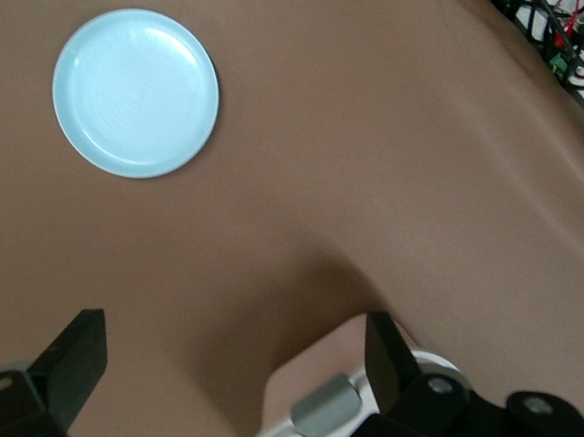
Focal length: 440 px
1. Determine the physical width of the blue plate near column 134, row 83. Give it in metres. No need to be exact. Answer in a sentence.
The span of the blue plate near column 134, row 83 from edge to edge is 0.19 metres.
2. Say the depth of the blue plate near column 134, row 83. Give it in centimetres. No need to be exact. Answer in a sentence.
The depth of the blue plate near column 134, row 83 is 50 centimetres.
